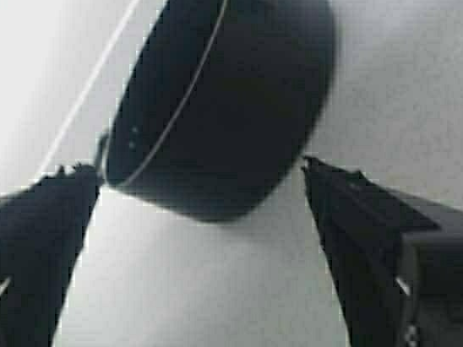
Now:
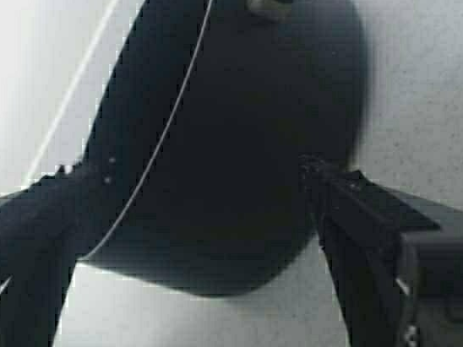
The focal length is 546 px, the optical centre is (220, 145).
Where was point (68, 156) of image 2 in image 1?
[80, 147]
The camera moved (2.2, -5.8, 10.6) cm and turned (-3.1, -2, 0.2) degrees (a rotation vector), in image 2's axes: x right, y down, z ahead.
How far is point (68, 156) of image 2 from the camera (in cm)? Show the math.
Same point in image 1: (80, 147)
Lens distortion: small
With the camera's turn undone = (80, 147) rotated by (3.1, 2, -0.2) degrees = (100, 118)
Disparity in y = 118 - 156 = -38 px
Pixels from centre = 118 - 145 = -27 px
Depth = (focal length * move down - pixels from centre * move ahead) / disparity = (546 * (-5.8) - (-27) * 10.6) / (-38) = (-3166.8 - (-286.2)) / (-38) = -2880.6 / (-38) = 75.8 cm
